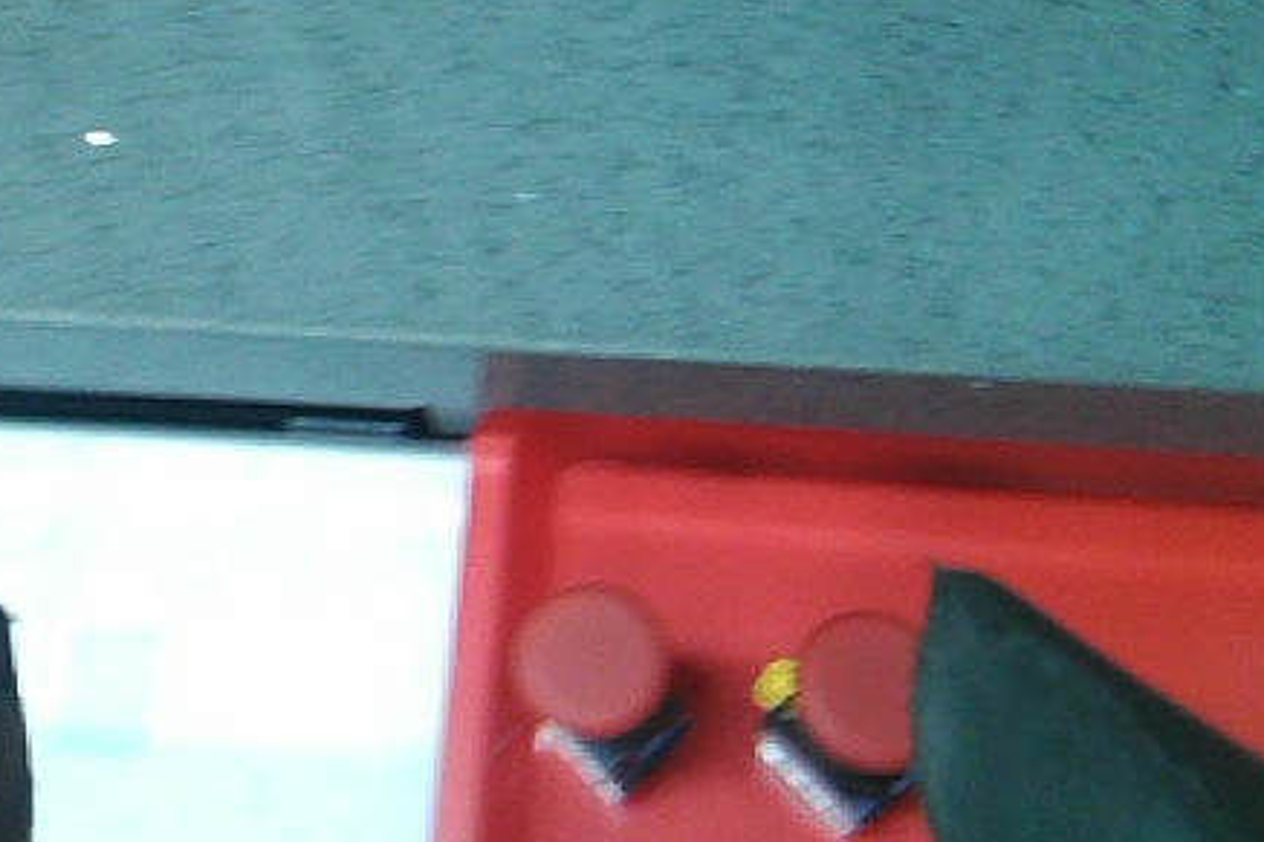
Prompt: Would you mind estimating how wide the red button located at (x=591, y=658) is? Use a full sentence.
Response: The red button located at (x=591, y=658) is roughly 38 millimetres across.

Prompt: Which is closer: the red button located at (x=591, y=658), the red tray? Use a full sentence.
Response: Between the red button located at (x=591, y=658) and the red tray, the one more in the foreground is the red button.

